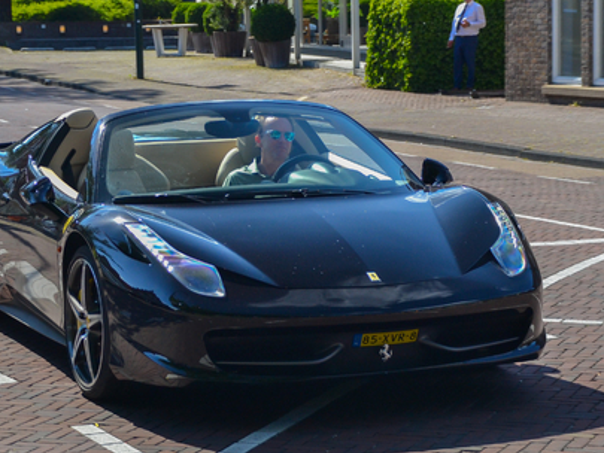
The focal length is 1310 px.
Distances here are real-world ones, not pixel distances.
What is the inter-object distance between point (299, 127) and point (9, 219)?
5.27 ft

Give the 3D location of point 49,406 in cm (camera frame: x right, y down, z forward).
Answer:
(-110, 79, 572)

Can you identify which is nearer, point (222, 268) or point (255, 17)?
point (222, 268)

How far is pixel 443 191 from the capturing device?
20.0 ft

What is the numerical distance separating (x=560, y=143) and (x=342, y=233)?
11.9m

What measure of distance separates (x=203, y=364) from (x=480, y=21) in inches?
759

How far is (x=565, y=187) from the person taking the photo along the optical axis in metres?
13.5

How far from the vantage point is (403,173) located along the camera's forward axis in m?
6.38

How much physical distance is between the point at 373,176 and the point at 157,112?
112cm

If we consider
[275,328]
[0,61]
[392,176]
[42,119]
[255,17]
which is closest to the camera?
[275,328]

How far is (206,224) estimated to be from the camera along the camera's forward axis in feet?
18.0

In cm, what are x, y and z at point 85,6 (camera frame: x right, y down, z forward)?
(-903, -919, 5485)

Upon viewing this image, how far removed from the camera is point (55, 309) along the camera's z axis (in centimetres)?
619

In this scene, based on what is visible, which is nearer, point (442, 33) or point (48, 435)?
point (48, 435)

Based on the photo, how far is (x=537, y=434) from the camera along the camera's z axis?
5104 mm

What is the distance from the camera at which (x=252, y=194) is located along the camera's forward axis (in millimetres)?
5947

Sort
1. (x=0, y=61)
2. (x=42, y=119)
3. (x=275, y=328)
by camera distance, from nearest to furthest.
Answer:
(x=275, y=328) < (x=42, y=119) < (x=0, y=61)

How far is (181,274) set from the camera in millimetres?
5156

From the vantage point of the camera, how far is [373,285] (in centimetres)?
516

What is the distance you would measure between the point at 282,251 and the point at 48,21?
163 ft

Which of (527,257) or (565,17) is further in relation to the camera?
(565,17)

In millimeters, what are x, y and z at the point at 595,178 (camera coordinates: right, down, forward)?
(3209, -529, 14348)

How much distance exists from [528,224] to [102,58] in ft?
107
